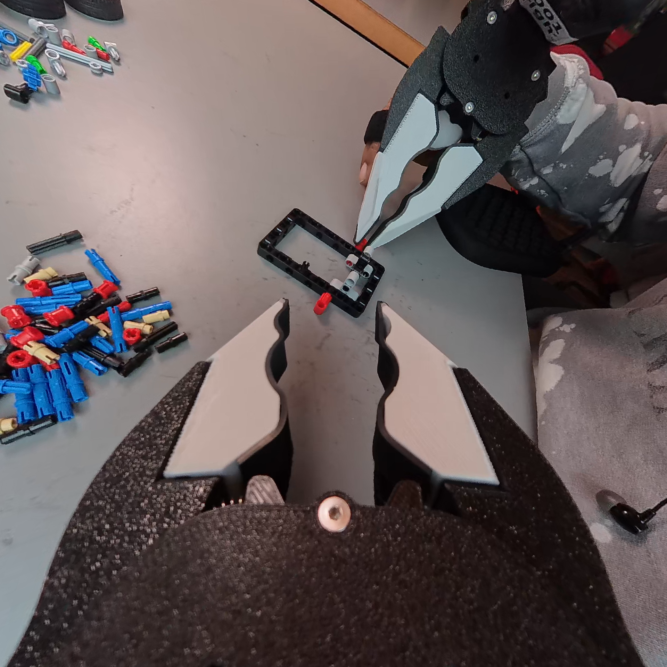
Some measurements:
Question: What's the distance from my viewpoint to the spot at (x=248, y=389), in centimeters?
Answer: Estimated at 8.4 cm.

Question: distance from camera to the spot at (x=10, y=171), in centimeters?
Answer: Depth: 16.1 cm.

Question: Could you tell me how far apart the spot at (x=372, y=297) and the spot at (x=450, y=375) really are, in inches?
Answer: About 5.5 in apart.

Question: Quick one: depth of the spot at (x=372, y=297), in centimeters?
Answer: Its depth is about 22.2 cm.

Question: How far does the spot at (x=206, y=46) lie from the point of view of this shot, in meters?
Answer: Close to 0.288 m.

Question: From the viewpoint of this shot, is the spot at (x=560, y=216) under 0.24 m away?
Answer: No

